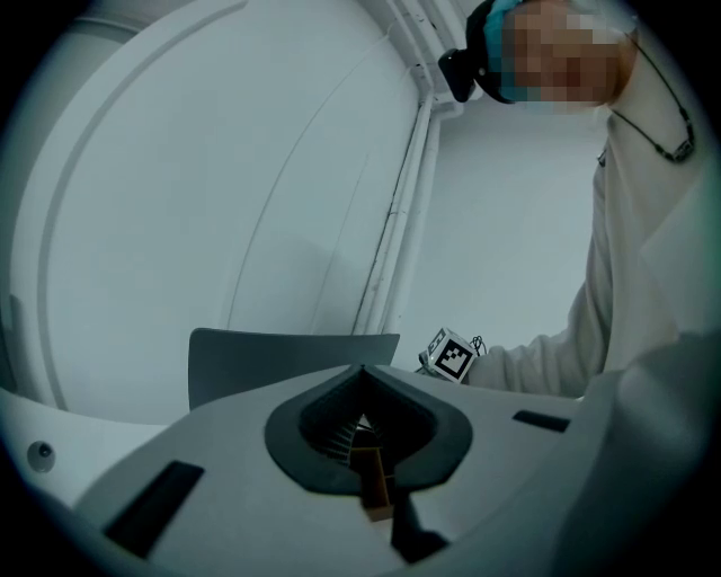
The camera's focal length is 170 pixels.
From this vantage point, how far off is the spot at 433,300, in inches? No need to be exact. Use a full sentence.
From the lens, the spot at 433,300 is about 38 inches away.
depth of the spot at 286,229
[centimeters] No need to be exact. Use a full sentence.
The distance from the camera to the spot at 286,229 is 44 centimeters.
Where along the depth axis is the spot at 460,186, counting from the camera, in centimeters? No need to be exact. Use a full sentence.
The spot at 460,186 is at a depth of 100 centimeters.
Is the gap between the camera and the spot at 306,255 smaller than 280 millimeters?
no
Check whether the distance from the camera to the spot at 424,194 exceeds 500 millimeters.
yes
